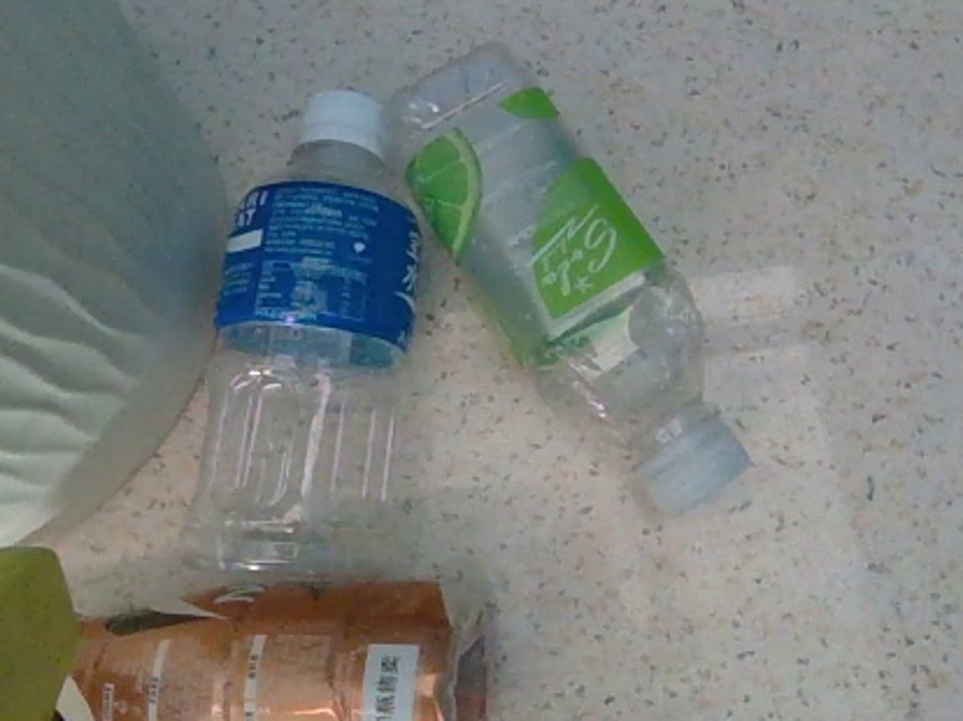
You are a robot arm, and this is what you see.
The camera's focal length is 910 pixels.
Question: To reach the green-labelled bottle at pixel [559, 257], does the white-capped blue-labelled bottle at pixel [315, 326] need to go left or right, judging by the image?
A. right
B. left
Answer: A

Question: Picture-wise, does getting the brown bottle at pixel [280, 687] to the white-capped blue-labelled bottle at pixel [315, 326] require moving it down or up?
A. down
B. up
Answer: B

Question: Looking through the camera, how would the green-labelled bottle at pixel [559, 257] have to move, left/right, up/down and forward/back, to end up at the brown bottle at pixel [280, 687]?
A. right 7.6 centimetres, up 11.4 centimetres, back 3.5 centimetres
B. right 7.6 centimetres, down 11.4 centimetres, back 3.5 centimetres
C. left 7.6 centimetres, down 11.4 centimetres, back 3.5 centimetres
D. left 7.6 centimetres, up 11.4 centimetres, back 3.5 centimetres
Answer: C

